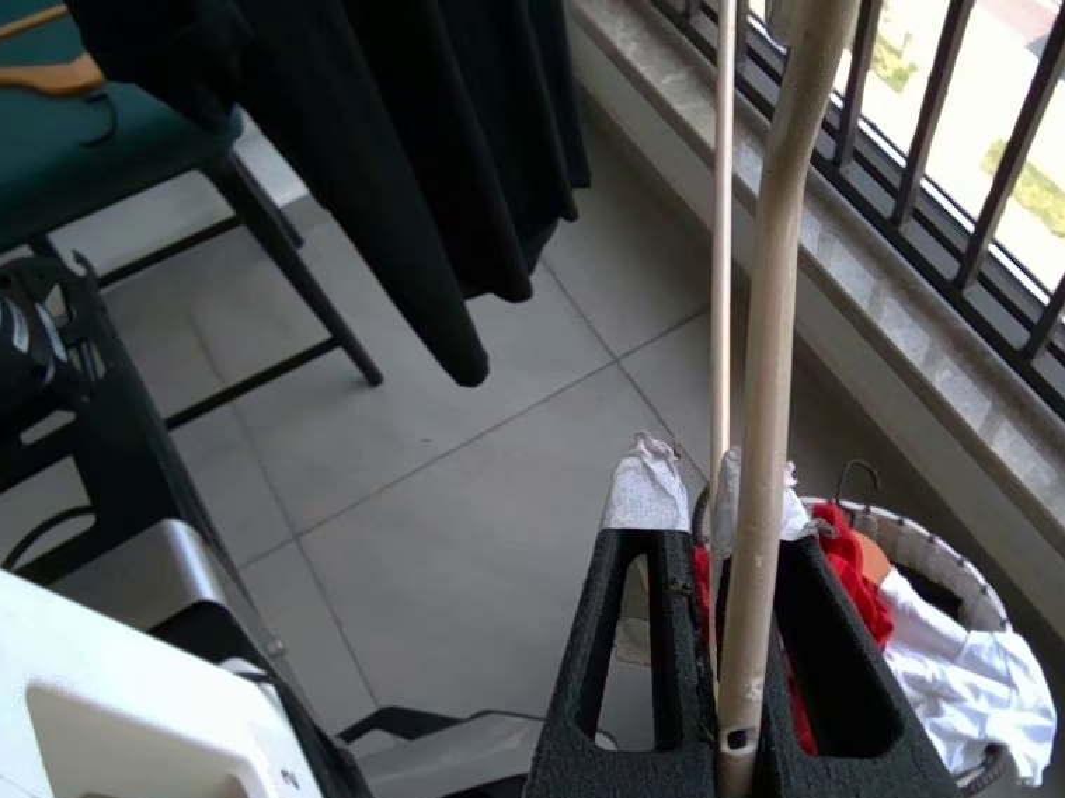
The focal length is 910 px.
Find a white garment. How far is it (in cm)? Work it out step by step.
Pixel: (970, 671)
Edges: (927, 602), (1032, 784)
Apparent span = sqrt((1032 - 927)**2 + (784 - 602)**2) = 210 px
True span ~ 19.8 cm
Depth = focal length * true span / apparent span = 910 * 19.8 / 210 = 85.8 cm
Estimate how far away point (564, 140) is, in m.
0.896
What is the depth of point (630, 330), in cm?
154.9
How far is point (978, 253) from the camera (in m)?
1.073
